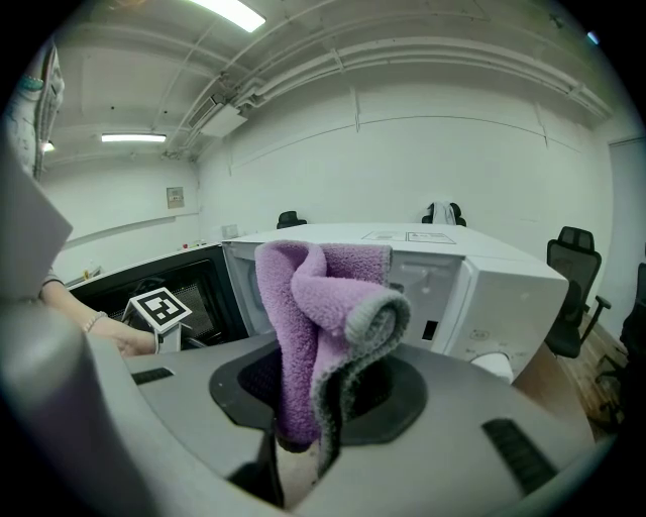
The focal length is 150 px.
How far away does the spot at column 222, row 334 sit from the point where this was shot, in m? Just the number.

0.271

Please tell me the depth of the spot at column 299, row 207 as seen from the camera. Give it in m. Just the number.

2.133

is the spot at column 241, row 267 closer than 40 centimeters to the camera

Yes

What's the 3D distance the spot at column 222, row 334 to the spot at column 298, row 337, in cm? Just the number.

30.8

